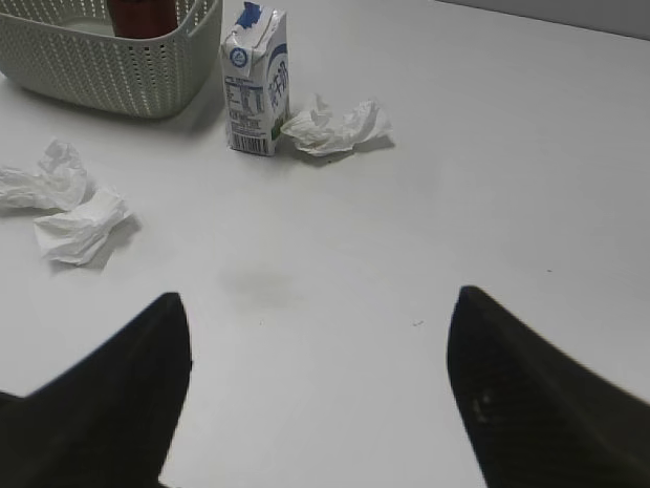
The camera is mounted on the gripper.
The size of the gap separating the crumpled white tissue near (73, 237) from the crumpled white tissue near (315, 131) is 13.9 cm.
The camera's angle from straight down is 36°.
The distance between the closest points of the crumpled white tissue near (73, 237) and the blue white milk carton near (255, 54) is 10.3 cm.
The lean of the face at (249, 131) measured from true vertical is 2°.
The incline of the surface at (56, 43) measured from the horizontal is 86°.
